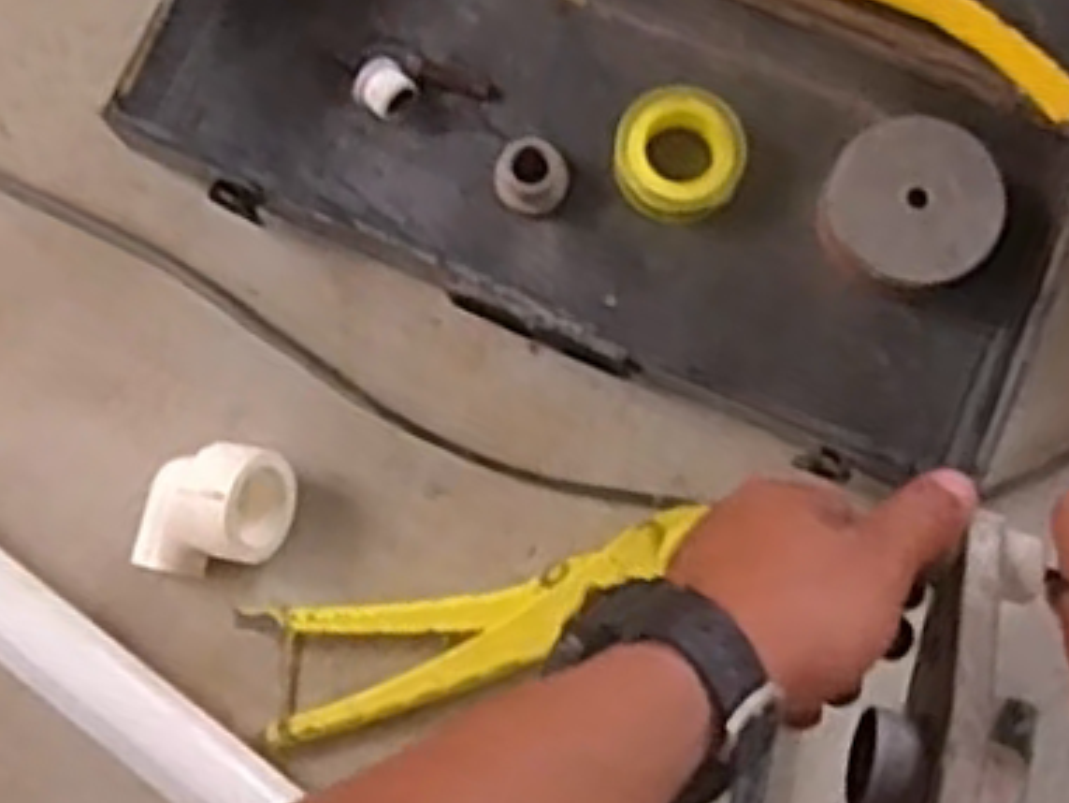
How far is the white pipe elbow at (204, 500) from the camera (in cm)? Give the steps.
Opposite edges: (141, 511), (297, 511)
Actual size ≈ 6.0 cm
Apparent size = 297 − 141 = 156 px
Focal length ≈ 1560 px
Distance from the camera = focal length × actual size / apparent size = 1560 × 6.0 / 156 = 60.0 cm
